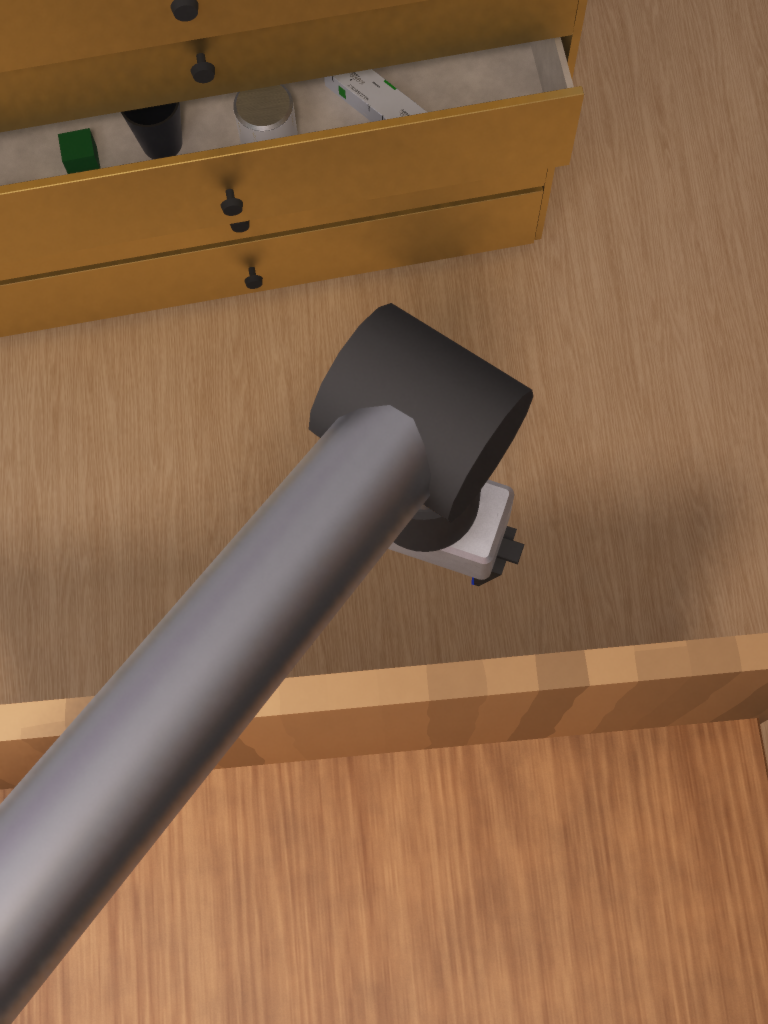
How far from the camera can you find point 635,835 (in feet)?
2.97

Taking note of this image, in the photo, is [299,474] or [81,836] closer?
[81,836]

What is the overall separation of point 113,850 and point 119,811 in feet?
0.04

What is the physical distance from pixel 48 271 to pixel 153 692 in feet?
4.97

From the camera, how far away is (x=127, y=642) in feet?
6.23

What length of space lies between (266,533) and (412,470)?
0.221 ft

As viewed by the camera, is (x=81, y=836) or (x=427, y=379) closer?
(x=81, y=836)

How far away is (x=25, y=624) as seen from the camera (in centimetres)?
191.1

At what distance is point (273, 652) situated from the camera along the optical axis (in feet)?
1.61

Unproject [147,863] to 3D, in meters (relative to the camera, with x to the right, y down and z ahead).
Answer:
(-0.162, 0.241, 0.905)

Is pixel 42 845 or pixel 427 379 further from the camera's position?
pixel 427 379

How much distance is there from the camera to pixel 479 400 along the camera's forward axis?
53.7 centimetres

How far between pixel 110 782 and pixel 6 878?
4.5 centimetres

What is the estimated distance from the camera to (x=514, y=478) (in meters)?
1.96

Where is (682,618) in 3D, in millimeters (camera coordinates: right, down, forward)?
(428, 153, 1896)

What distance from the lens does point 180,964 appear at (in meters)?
0.89

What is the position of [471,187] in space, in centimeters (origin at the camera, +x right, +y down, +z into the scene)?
(12.4, -45.9, 187.0)

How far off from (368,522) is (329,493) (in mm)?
19

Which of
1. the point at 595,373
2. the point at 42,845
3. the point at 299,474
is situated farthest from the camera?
the point at 595,373

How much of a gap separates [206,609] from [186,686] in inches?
1.25

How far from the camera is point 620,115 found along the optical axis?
214.4 centimetres

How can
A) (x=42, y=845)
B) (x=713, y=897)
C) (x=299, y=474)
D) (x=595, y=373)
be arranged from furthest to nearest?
1. (x=595, y=373)
2. (x=713, y=897)
3. (x=299, y=474)
4. (x=42, y=845)

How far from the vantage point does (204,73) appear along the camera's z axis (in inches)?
58.12
